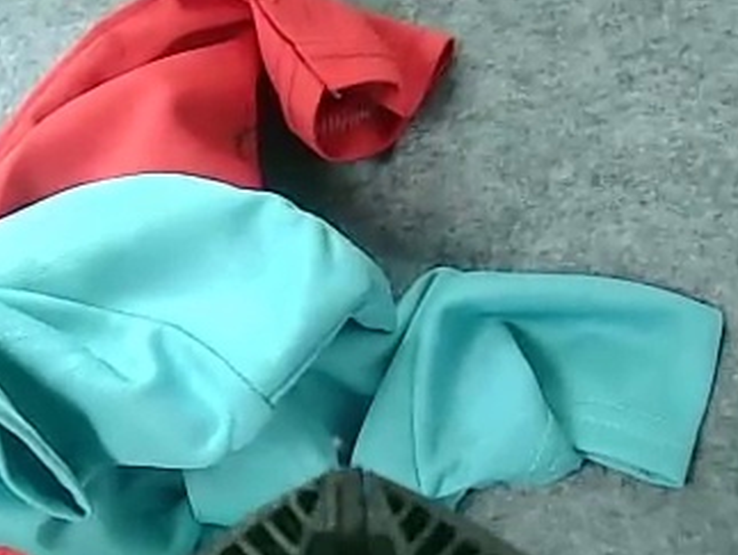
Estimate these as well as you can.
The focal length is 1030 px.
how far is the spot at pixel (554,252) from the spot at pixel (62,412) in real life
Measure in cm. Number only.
15.9
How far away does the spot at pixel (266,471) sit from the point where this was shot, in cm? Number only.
28.3
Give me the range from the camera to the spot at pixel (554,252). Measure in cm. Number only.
32.7
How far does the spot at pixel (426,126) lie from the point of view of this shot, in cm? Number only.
35.9
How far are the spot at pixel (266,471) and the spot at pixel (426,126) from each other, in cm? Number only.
13.9
